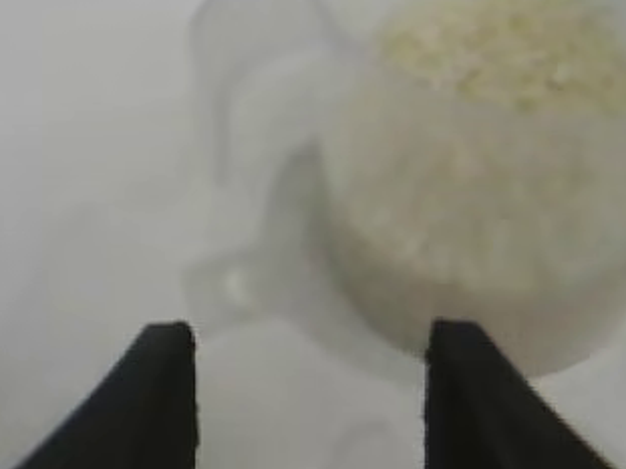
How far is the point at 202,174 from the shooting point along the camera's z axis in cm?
21.7

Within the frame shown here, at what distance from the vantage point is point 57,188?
214 mm

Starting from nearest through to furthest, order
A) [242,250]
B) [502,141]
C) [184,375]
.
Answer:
1. [184,375]
2. [502,141]
3. [242,250]

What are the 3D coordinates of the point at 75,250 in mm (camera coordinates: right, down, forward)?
(-47, 3, 205)

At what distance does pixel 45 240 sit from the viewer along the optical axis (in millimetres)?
206

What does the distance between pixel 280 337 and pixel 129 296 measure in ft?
0.10

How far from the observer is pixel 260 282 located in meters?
0.20

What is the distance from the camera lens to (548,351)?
18.1 centimetres

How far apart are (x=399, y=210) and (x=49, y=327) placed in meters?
0.07

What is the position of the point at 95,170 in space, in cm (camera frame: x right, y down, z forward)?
(-4.6, -1.4, 21.8)

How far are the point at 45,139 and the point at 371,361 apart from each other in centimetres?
8.7

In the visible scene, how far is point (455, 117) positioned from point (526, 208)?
17mm

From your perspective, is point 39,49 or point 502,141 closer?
point 502,141

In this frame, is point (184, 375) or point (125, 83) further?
point (125, 83)

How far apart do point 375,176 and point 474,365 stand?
57mm

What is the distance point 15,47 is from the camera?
241 mm

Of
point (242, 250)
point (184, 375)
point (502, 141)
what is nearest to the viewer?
point (184, 375)

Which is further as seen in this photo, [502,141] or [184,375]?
[502,141]

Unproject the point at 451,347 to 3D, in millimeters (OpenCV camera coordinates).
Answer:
(15, 12, 115)

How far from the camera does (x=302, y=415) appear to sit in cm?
18.3

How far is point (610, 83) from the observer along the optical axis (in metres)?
0.17

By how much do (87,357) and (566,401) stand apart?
86mm

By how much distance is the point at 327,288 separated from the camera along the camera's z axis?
199 mm
